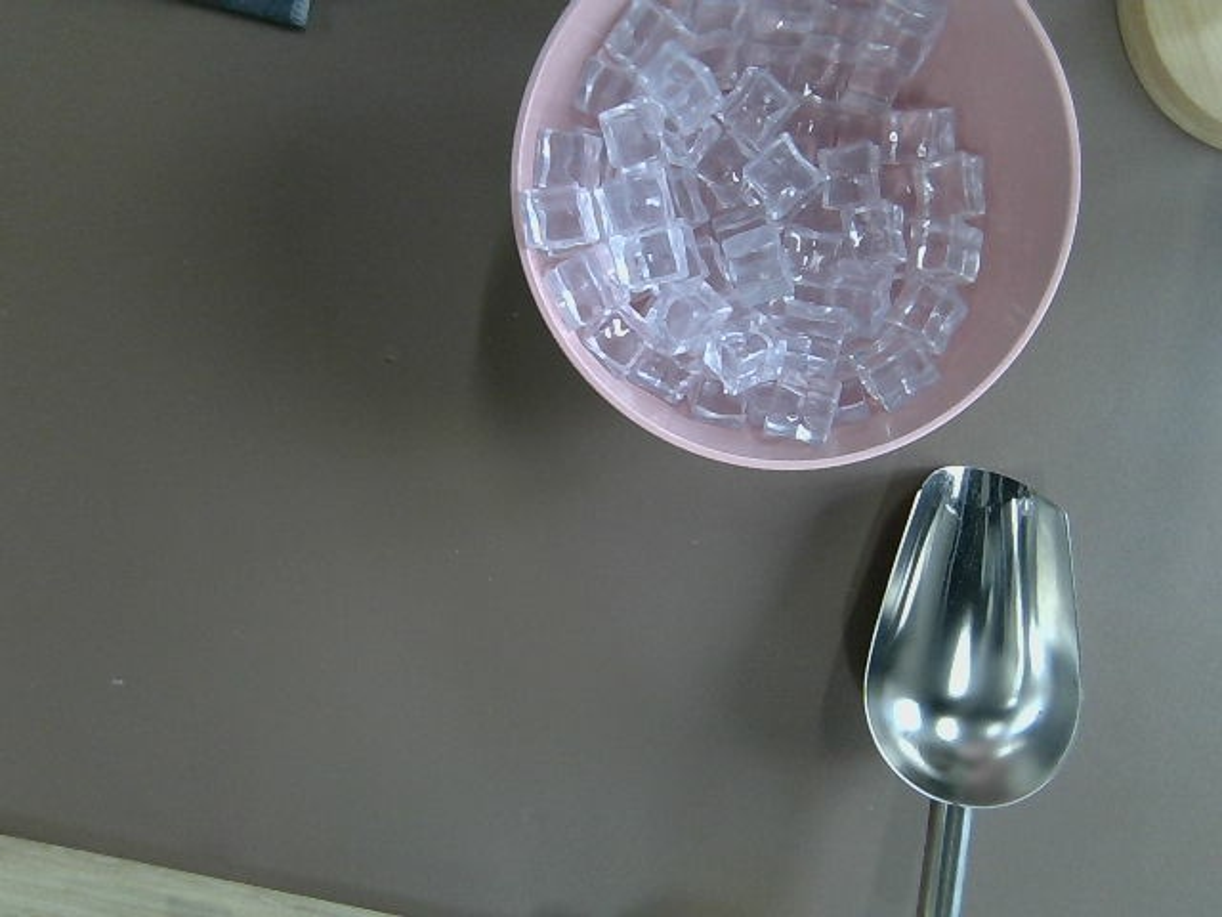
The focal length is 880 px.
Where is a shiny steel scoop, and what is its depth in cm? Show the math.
Location: (974, 688)
Edge pixels: (865, 691), (1079, 691)
Size in pixels = 1079 - 865 = 214 px
True size ~ 9.6 cm
Distance from the camera = focal length * true size / size in pixels = 880 * 9.6 / 214 = 39.5 cm
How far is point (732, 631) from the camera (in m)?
0.426
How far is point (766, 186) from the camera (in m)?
0.351
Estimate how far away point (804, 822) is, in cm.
43.7
